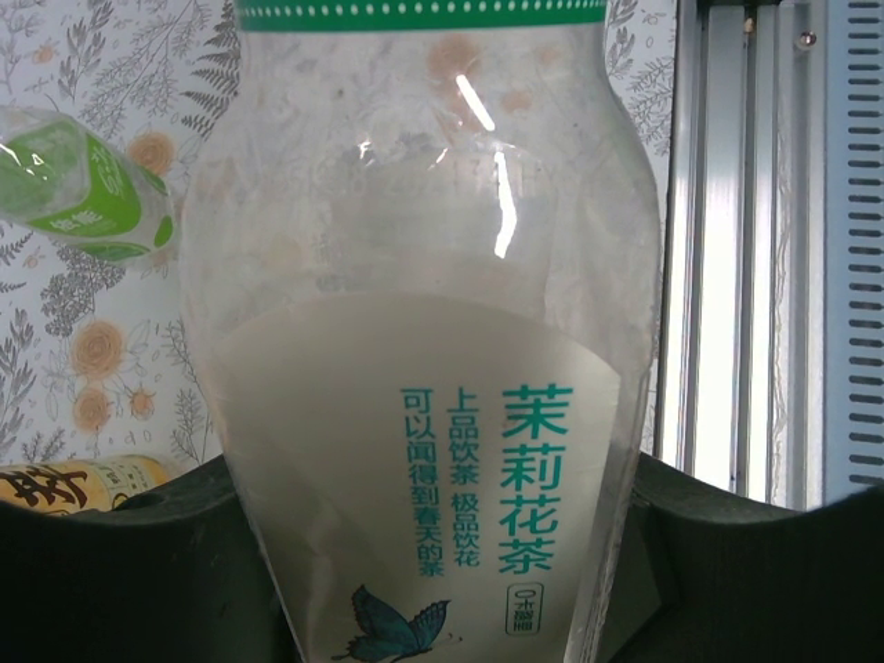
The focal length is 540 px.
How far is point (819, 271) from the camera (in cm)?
32.2
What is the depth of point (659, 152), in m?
0.348
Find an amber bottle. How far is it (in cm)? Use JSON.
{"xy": [83, 484], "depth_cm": 27.5}
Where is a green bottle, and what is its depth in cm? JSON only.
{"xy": [83, 187], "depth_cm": 29.0}
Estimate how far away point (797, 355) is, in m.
0.316
